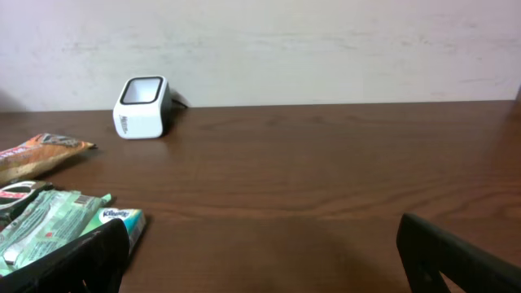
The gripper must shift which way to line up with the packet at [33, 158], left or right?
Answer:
left
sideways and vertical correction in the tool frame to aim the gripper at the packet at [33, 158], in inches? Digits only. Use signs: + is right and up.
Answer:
-13, -4
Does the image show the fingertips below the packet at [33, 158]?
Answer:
yes
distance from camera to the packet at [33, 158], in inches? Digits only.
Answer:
15
